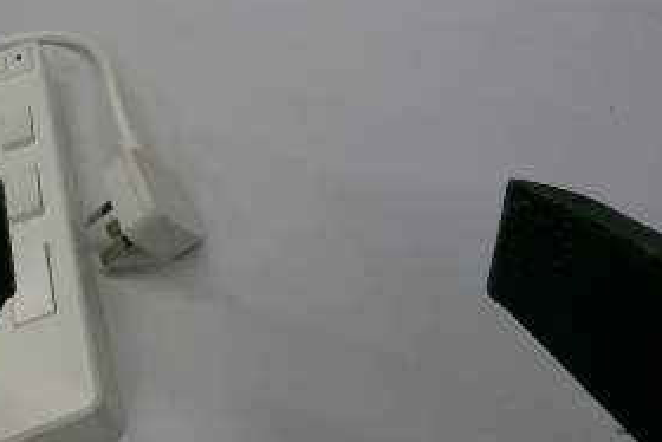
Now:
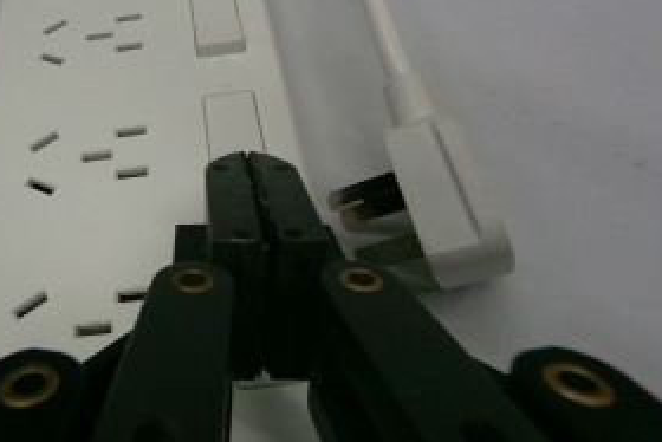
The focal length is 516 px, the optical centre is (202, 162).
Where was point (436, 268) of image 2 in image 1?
[136, 242]
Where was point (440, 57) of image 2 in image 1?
[179, 125]
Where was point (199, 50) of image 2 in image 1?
[5, 148]
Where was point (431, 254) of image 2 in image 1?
[124, 232]
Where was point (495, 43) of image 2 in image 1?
[214, 109]
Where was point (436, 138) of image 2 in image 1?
[124, 165]
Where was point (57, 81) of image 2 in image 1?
out of view
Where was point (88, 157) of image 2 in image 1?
out of view
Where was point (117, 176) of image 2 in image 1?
out of view
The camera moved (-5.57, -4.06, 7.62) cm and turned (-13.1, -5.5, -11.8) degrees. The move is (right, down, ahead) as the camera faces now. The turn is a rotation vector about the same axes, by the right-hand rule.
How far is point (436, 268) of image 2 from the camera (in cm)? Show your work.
Same point in image 1: (136, 242)
Lens distortion: small
Corrected for the turn = (136, 242) rotated by (13.1, 5.5, 11.8) degrees = (183, 114)
Shift in x = 183 - 436 = -253 px
Pixels from centre = 183 - 202 = -19 px
Depth = (focal length * move right - pixels from centre * move ahead) / shift = (516 * (-5.57) - (-19) * 7.62) / (-253) = (-2874.12 - (-144.78)) / (-253) = -2729.34 / (-253) = 10.8 cm
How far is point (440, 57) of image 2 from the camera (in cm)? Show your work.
Same point in image 1: (179, 125)
Lens distortion: small
Corrected for the turn = (179, 125) rotated by (13.1, 5.5, 11.8) degrees = (249, 4)
Shift in x = 249 - 440 = -191 px
Pixels from centre = 249 - 202 = 47 px
Depth = (focal length * move right - pixels from centre * move ahead) / shift = (516 * (-5.57) - 47 * 7.62) / (-191) = (-2874.12 - 358.14) / (-191) = -3232.26 / (-191) = 16.9 cm
